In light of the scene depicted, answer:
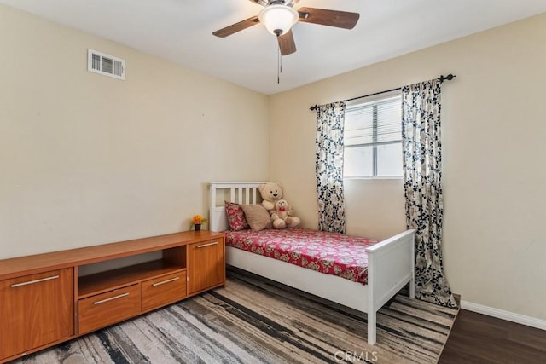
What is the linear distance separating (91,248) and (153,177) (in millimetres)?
880

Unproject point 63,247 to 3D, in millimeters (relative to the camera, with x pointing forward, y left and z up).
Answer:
(2242, 1803, -565)

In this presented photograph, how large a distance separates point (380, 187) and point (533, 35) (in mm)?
1760

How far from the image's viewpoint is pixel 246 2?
1963 mm

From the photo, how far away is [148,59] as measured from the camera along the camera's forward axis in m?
2.79

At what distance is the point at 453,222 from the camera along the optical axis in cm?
248

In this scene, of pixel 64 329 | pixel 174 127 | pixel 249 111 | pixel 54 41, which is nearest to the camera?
pixel 64 329

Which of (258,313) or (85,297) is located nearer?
(85,297)

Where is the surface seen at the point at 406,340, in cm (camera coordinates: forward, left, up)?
(192, -99, -117)

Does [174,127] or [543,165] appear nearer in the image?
[543,165]

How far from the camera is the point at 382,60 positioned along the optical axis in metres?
2.94

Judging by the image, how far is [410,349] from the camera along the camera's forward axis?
183cm

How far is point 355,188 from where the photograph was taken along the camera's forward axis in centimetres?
313

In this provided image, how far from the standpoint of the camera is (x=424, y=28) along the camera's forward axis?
2.31 meters

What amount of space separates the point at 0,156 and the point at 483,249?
4046 millimetres

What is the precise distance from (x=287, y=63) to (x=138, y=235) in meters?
2.50

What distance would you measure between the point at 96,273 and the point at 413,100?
3.50 meters

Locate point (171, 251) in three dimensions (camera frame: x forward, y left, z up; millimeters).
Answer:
(2729, 1059, -724)

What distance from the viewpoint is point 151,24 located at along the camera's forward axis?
2.27m

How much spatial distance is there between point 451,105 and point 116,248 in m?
3.35

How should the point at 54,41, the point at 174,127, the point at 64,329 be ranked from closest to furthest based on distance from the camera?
the point at 64,329 → the point at 54,41 → the point at 174,127

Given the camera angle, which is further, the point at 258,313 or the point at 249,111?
the point at 249,111

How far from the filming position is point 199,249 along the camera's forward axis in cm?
265
